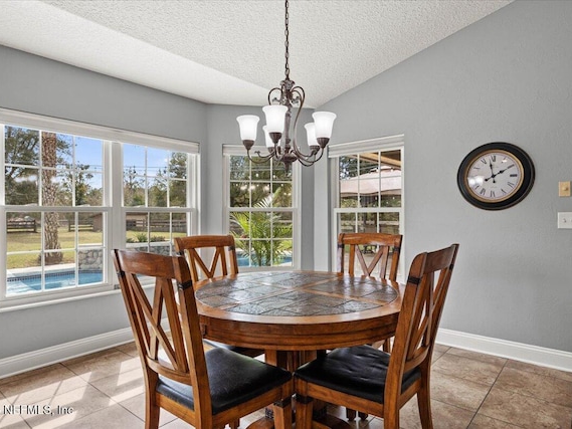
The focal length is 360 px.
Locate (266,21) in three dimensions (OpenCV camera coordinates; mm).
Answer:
(-144, -1452, 2722)

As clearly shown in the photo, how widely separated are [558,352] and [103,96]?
4322 millimetres

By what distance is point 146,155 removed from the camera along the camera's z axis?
3627mm

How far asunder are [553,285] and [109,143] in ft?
13.0

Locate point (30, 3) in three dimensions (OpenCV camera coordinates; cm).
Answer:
(-155, -128, 219)

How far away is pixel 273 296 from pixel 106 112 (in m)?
2.47

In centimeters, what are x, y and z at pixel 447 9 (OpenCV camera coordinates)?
(130, -164, 291)

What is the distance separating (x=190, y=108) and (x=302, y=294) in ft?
9.32

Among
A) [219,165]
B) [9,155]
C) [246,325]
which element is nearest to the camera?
[246,325]

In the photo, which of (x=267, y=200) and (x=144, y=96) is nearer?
(x=144, y=96)

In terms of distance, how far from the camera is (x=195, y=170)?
405cm

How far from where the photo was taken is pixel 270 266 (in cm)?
421

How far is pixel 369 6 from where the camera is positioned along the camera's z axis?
2690mm

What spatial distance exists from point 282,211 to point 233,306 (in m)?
2.67

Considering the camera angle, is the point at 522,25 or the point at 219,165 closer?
the point at 522,25

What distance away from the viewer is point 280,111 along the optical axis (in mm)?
2006

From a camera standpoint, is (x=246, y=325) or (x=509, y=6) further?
(x=509, y=6)

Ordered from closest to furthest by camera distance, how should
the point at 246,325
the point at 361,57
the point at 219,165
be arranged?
the point at 246,325 → the point at 361,57 → the point at 219,165

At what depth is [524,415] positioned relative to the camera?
2.15m

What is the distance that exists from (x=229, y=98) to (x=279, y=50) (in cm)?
103

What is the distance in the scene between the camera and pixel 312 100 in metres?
4.11

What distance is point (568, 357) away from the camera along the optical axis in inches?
109

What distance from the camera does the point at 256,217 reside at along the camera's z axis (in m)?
4.21
